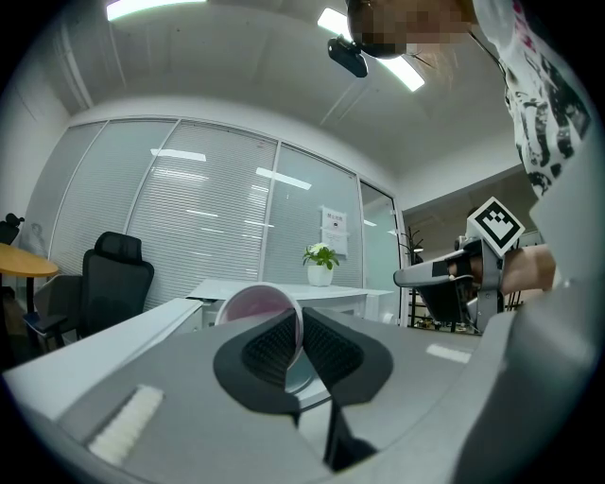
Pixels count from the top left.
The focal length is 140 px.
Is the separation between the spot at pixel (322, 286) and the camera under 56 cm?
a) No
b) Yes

b

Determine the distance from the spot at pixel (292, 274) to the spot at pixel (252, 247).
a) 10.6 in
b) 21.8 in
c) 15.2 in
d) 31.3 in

c

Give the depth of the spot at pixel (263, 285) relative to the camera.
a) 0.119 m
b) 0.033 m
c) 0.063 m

a

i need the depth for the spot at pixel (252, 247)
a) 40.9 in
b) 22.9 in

a

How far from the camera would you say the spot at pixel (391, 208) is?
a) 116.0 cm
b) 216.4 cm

b

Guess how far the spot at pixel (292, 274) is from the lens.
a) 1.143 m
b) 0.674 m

a

